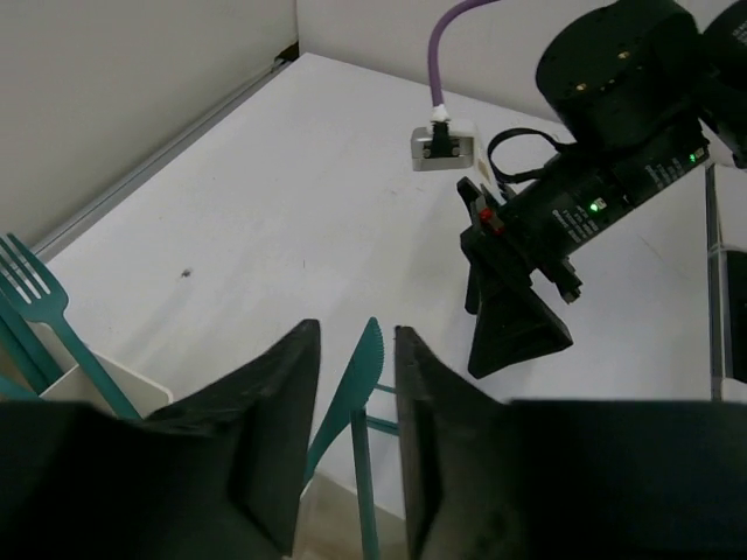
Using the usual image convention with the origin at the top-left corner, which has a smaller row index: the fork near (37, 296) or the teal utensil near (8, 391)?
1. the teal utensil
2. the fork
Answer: 2
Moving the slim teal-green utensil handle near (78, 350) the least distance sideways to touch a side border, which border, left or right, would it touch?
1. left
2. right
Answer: 1
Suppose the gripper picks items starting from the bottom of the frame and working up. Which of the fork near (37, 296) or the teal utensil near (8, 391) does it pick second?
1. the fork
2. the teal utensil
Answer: 1
